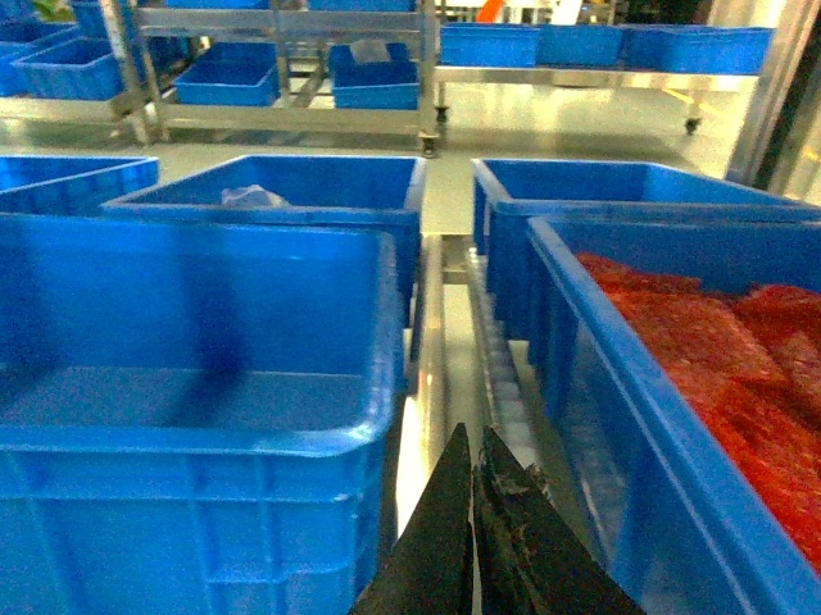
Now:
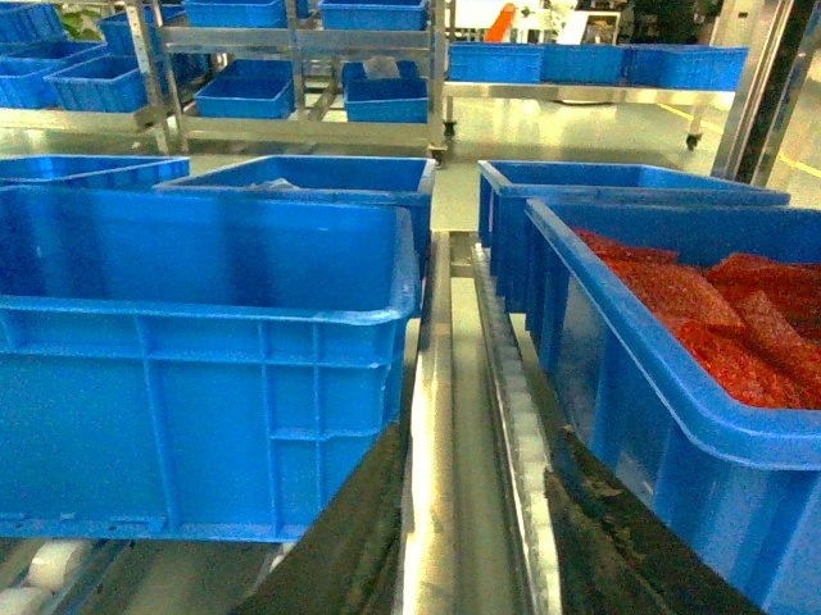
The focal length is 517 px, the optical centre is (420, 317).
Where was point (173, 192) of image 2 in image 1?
[124, 215]
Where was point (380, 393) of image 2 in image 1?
[351, 524]
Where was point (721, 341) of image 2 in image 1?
[763, 405]
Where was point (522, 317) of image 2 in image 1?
[524, 345]
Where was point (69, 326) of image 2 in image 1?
out of view
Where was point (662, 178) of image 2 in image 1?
[674, 182]
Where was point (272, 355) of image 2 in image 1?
[203, 488]
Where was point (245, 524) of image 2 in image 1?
out of view
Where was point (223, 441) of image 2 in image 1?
[149, 585]
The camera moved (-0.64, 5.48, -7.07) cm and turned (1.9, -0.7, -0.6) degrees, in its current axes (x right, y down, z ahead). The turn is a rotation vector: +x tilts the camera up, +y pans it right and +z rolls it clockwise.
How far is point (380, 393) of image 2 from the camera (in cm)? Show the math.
Same point in image 1: (351, 524)
Lens distortion: small
Without the rotation = (351, 524) rotated by (-1.9, 0.7, 0.6) degrees = (354, 543)
Disparity in y = 543 - 393 = 150 px
Pixels from centre = 543 - 317 = 226 px
Depth = (focal length * move down - pixels from centre * move ahead) / disparity = (517 * 5.48 - 226 * (-7.07)) / 150 = (2833.16 - (-1597.82)) / 150 = 4430.98 / 150 = 29.5 cm
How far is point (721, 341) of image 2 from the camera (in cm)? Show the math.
Same point in image 1: (763, 405)
Lens distortion: small
Without the rotation = (763, 405) rotated by (-1.9, 0.7, 0.6) degrees = (773, 427)
Disparity in y = 427 - 341 = 86 px
Pixels from centre = 427 - 317 = 110 px
Depth = (focal length * move down - pixels from centre * move ahead) / disparity = (517 * 5.48 - 110 * (-7.07)) / 86 = (2833.16 - (-777.7)) / 86 = 3610.86 / 86 = 42.0 cm
